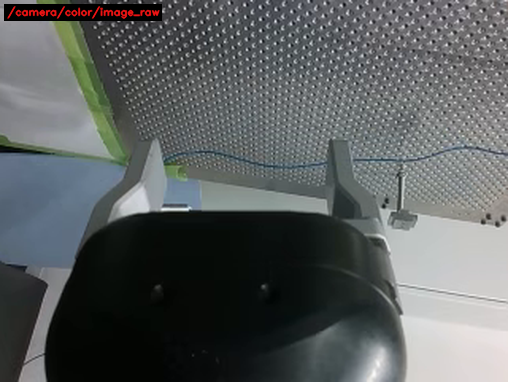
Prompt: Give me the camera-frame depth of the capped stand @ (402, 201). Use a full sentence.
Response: As far as I can tell, the capped stand @ (402, 201) is 0.889 m from the camera.

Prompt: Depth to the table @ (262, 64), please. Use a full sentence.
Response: The z-distance from the camera to the table @ (262, 64) is 0.699 m.

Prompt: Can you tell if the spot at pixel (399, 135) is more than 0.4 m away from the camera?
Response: yes

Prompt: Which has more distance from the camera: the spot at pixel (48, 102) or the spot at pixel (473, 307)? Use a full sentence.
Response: Of the spot at pixel (473, 307) and the spot at pixel (48, 102), the one with the larger depth is the spot at pixel (473, 307).

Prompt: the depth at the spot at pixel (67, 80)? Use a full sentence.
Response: The range from the camera to the spot at pixel (67, 80) is 0.846 m.

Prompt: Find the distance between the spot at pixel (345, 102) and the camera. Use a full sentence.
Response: Measured from the camera, the spot at pixel (345, 102) is 0.741 m away.

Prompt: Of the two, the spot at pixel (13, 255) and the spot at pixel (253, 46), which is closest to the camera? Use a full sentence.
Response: Of the spot at pixel (13, 255) and the spot at pixel (253, 46), the lower depth value goes to the spot at pixel (253, 46).

